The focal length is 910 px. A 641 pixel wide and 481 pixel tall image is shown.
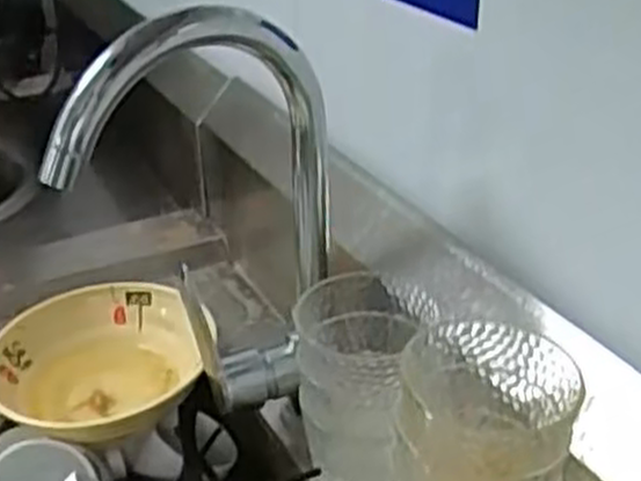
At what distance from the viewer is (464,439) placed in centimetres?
42.6

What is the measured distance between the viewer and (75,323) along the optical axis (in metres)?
0.798

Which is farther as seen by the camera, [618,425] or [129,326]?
[618,425]

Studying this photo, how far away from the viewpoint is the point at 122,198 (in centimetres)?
104.7

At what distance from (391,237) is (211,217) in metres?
0.350

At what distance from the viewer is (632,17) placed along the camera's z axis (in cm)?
100.0

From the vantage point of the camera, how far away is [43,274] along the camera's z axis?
33.62 inches

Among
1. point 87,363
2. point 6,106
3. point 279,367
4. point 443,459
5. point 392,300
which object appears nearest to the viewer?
point 443,459

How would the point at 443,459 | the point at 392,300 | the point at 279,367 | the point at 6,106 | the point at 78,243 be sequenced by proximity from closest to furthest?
the point at 443,459, the point at 392,300, the point at 279,367, the point at 78,243, the point at 6,106

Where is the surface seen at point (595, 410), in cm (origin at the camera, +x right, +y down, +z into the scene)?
(28.8, 17.8, 97.2)

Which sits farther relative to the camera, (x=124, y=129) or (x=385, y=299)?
(x=124, y=129)

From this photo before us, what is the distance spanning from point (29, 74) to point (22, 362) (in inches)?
25.65

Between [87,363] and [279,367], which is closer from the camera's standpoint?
[279,367]

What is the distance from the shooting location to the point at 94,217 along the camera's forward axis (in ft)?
3.426

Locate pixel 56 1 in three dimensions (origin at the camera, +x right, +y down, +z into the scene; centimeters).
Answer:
(-37.6, -34.0, 128.0)

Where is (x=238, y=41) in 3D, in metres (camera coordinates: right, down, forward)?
(-0.046, -0.112, 0.508)

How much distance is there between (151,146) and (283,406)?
404 millimetres

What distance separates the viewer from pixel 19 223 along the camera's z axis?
1031mm

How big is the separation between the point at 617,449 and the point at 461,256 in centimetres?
49.7

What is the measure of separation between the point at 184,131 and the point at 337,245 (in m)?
0.356

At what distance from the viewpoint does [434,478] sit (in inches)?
17.23

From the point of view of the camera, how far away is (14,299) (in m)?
0.822

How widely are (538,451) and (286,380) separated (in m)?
0.260
